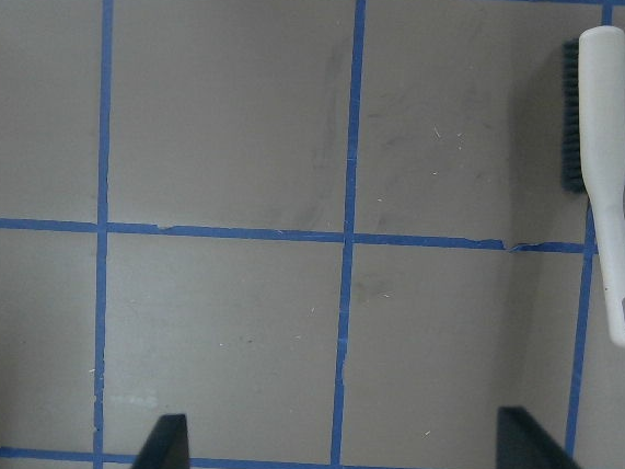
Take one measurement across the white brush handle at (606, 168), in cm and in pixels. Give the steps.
Actual size ≈ 27.0 cm
Opposite edges: (598, 28), (618, 344)
Size in the image = √((618 - 598)² + (344 - 28)²) = 317 px
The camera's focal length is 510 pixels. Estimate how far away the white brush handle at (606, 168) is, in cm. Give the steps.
Distance from the camera = focal length · actual size / size in the image = 510 · 27.0 / 317 = 43.4 cm
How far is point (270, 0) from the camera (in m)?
0.484
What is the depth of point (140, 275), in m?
0.507
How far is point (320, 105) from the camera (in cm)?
49.1
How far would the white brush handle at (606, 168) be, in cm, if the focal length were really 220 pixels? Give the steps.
Distance from the camera = focal length · actual size / size in the image = 220 · 27.0 / 317 = 18.7 cm
